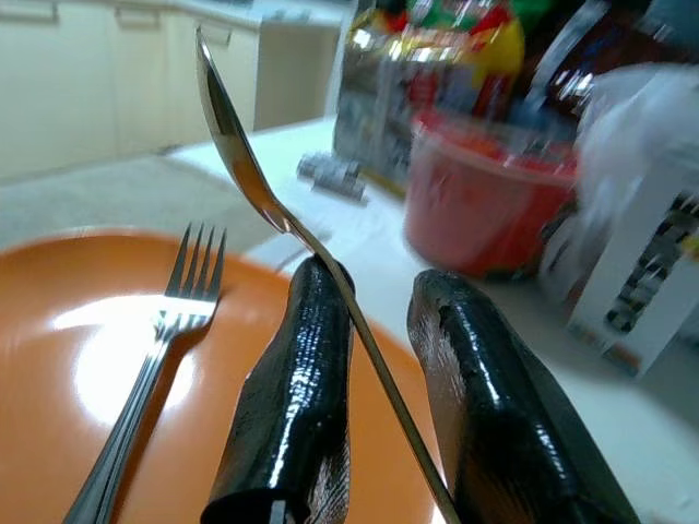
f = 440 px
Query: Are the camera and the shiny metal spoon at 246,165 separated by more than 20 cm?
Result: no
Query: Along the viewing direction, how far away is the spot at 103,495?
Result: ~12.7 cm
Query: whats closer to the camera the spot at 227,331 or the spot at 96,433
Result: the spot at 96,433
